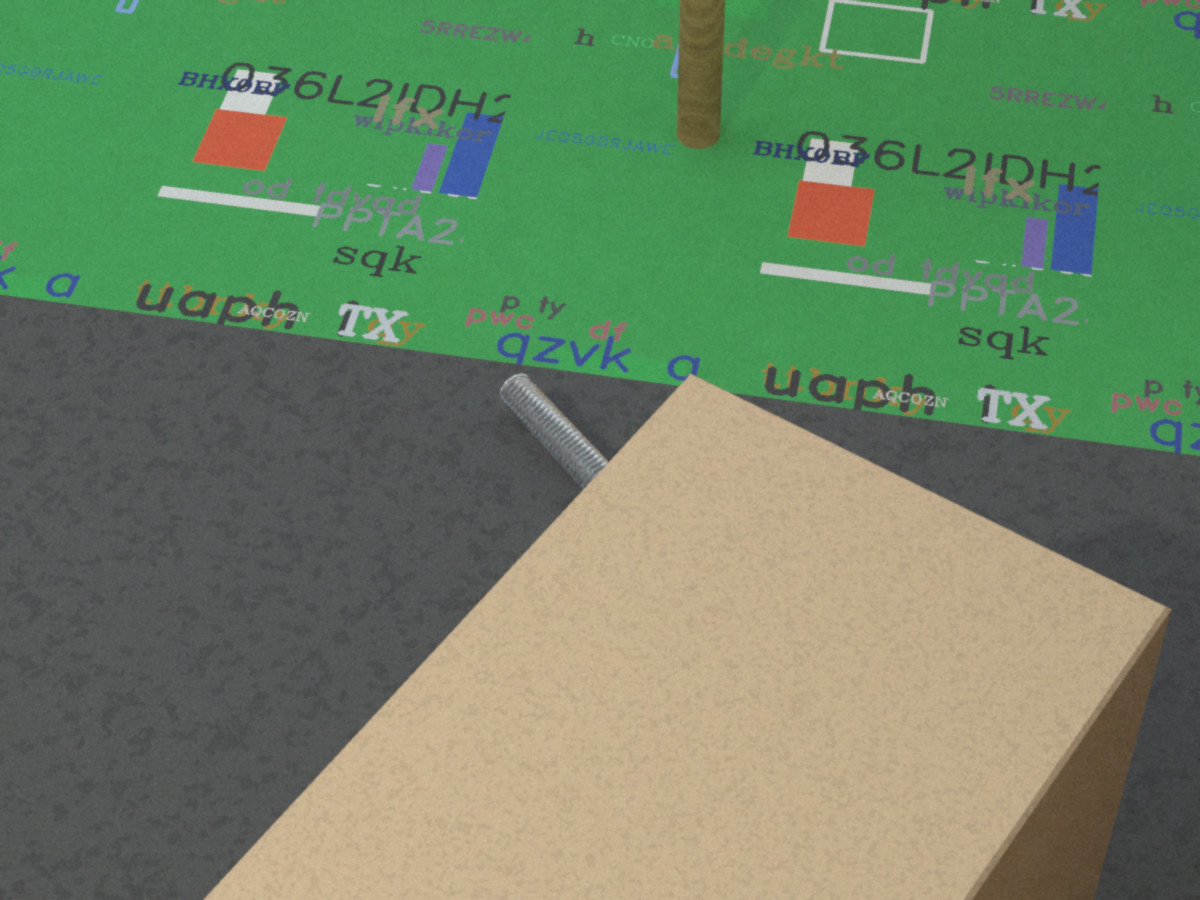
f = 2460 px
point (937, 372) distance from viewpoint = 1.44 meters
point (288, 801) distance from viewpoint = 0.46 meters
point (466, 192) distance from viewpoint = 1.55 meters
